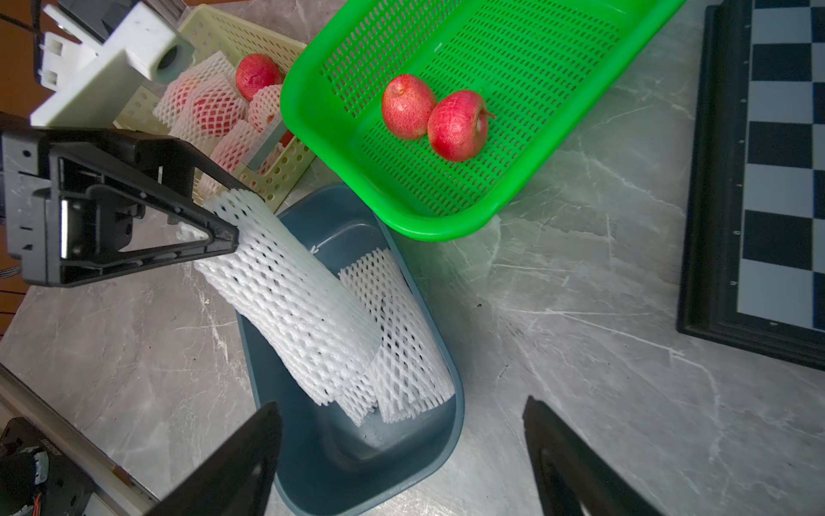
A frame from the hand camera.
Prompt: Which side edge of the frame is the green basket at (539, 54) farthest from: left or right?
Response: left

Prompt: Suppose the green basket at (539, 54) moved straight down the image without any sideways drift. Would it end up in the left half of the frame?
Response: no

